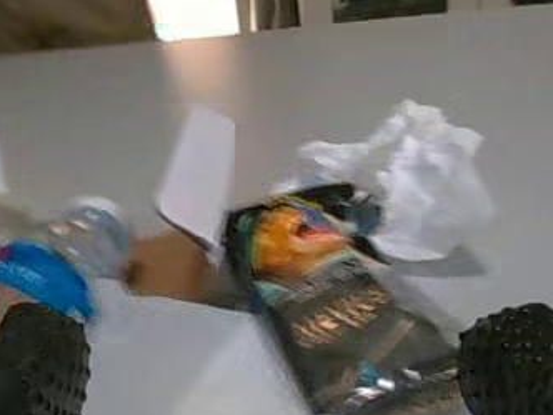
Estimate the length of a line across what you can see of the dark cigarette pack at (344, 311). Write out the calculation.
Real span: about 3.5 cm
Edges: (280, 349), (385, 288)
Apparent span = sqrt((385 - 280)^2 + (349 - 288)^2) = 121 px
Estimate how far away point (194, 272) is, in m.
0.250
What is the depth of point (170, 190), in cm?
20.2
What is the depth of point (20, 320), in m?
0.091
